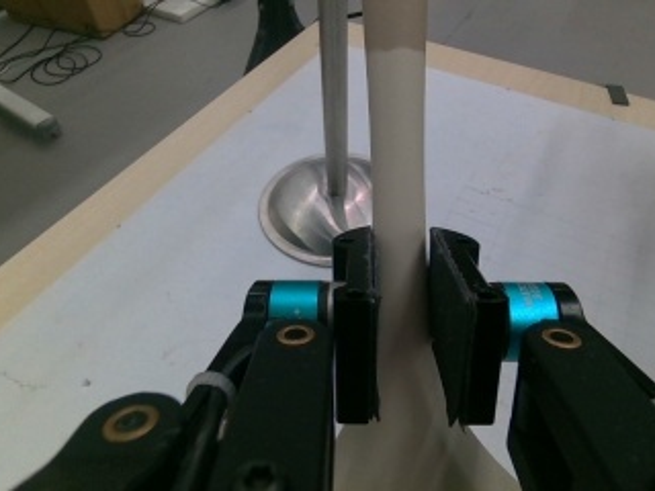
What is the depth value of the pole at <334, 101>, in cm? 32.8 centimetres
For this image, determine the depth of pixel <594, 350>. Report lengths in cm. 6.5 centimetres
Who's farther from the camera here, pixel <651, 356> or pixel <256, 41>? pixel <256, 41>
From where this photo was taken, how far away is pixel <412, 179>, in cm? 9.2 centimetres
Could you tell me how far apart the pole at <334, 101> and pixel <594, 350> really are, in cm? 29.3 centimetres
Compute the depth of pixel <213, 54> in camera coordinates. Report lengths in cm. 188.0 centimetres
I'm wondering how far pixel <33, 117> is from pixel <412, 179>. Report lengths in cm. 174.3 centimetres
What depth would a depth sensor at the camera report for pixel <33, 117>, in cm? 148.7 centimetres
